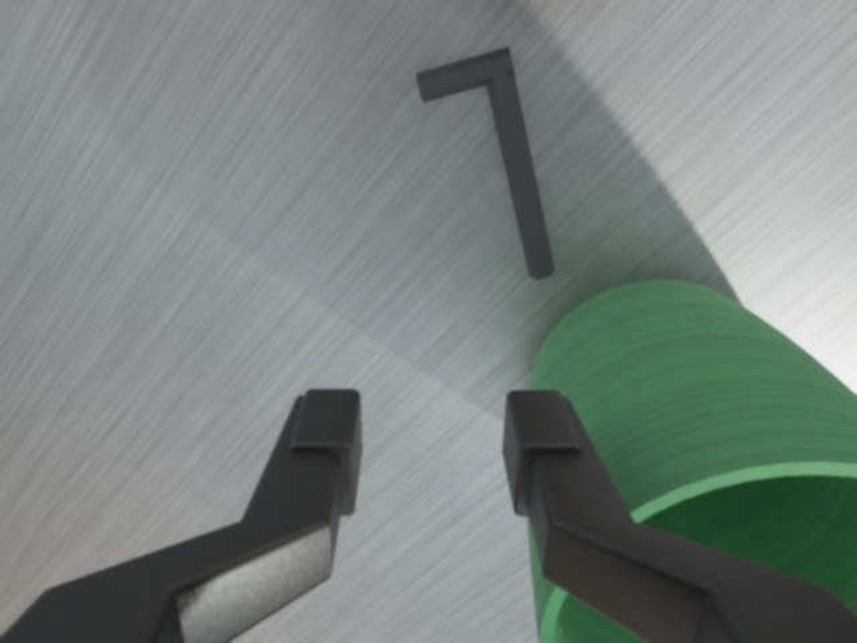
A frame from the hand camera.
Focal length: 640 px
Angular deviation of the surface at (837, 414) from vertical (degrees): 1
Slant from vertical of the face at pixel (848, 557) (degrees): 2
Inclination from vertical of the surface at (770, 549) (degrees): 4
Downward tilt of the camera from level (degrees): 64
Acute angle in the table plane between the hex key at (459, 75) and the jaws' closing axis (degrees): 74
